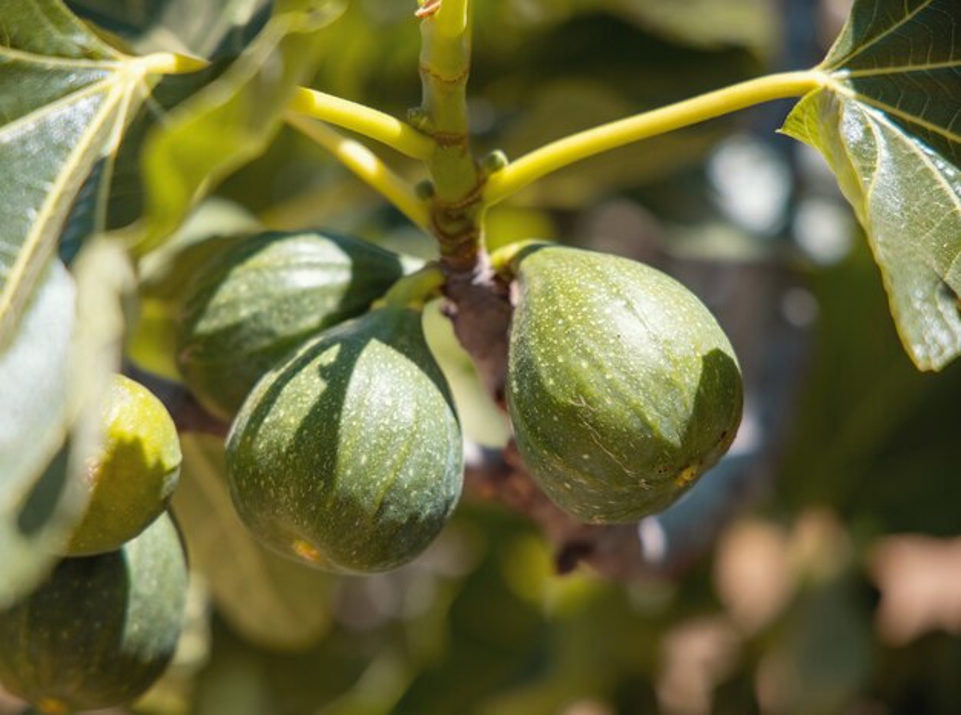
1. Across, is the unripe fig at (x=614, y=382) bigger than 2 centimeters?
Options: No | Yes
Yes
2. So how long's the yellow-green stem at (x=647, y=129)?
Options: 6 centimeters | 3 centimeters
6 centimeters
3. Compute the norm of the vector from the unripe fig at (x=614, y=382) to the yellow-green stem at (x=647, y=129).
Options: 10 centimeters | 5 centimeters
5 centimeters
